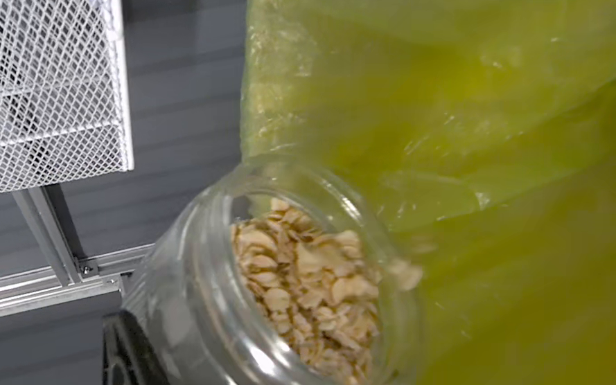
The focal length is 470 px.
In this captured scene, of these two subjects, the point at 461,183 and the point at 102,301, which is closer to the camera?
the point at 461,183

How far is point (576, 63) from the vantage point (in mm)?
244

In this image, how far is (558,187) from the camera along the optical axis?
270 millimetres

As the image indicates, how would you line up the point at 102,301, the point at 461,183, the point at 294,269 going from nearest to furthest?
the point at 294,269 < the point at 461,183 < the point at 102,301

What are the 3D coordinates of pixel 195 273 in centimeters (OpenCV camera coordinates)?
(-3.0, 2.0, 12.1)

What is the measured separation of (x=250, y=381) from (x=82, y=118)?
0.621 feet

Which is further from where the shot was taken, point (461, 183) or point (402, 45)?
point (461, 183)

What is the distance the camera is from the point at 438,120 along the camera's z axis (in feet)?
0.834

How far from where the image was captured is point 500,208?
26.8cm

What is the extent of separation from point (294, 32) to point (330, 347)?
139mm

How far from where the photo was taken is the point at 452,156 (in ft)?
0.860

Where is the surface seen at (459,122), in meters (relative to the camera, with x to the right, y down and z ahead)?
(0.066, -0.029, 0.256)

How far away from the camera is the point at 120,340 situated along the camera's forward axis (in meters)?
0.119

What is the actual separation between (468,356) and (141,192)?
43.3 centimetres

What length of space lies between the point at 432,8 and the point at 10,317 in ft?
2.225

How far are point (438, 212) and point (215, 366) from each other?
0.173 metres

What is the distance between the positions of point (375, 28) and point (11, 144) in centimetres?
19.0

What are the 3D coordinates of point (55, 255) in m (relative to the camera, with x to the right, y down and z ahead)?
(-0.332, 0.076, 0.555)

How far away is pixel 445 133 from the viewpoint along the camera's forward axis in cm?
25.8

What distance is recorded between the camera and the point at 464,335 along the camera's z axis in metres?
0.245

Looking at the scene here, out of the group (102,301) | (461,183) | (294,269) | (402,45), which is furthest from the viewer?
(102,301)

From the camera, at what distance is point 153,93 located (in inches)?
16.93
